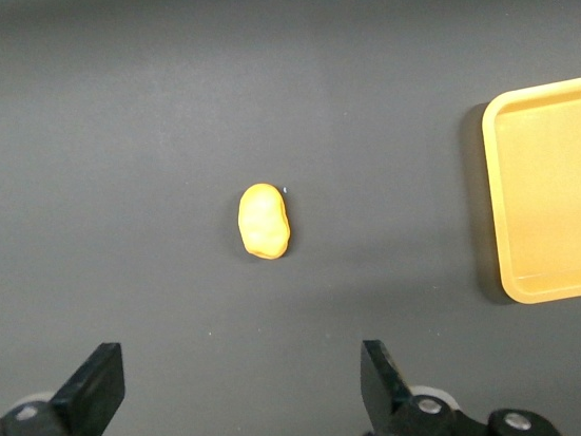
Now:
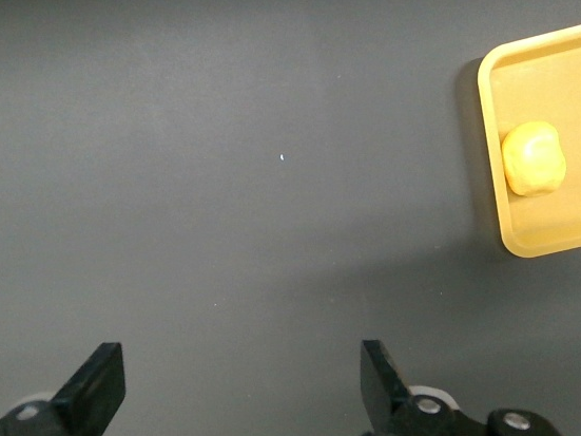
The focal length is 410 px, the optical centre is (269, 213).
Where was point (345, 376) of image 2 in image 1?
[337, 413]
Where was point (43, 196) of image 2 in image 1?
[44, 216]
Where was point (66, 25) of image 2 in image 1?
[80, 50]
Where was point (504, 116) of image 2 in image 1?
[507, 161]
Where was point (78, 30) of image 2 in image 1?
[91, 54]
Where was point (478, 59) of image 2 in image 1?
[483, 104]
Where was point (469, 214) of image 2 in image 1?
[469, 256]
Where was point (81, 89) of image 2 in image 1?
[90, 112]
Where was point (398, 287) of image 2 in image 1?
[394, 326]
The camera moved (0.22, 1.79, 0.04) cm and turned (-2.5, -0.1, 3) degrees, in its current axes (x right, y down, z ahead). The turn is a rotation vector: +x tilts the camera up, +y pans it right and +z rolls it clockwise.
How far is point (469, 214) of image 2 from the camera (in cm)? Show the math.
Match in image 1: (469, 256)
Lens distortion: small
Without the rotation = (469, 256) rotated by (2.5, 0.1, -3) degrees = (471, 228)
Shift in y = 228 − 214 = 14 px
Pixels from centre = 228 − 213 = 15 px
Depth = (focal length × move down − pixels from centre × move ahead) / shift = (410 × 1.79 − 15 × 0.04) / 14 = (733.9 − 0.6) / 14 = 733.3 / 14 = 52.4 cm
